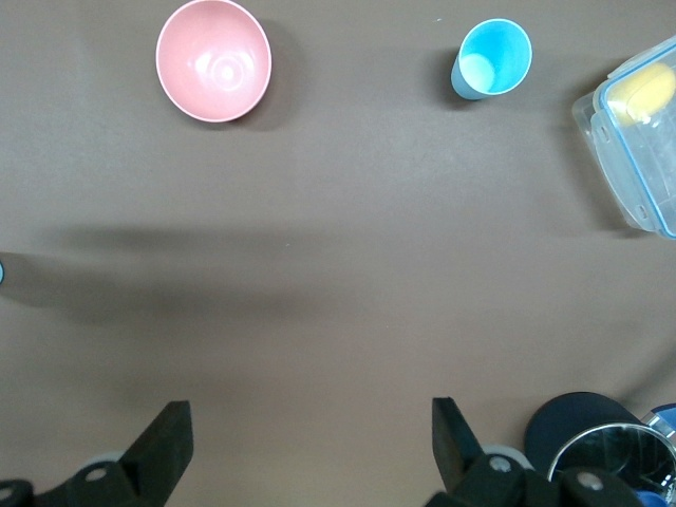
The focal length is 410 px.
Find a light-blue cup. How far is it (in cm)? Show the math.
Pixel: (493, 58)
Endpoints: (459, 49), (526, 73)
Apparent span = √((526 - 459)² + (73 - 49)²) = 71 px
Actual span ≈ 8.3 cm
Distance from the camera = focal length · actual span / apparent span = 410 · 8.3 / 71 = 47.9 cm
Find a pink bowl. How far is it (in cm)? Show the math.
Pixel: (212, 57)
Endpoints: (156, 61), (270, 61)
Apparent span = 270 - 156 = 114 px
Actual span ≈ 13.1 cm
Distance from the camera = focal length · actual span / apparent span = 410 · 13.1 / 114 = 47.1 cm
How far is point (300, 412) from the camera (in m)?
0.594
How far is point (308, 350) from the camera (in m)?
0.576
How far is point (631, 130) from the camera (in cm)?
45.5
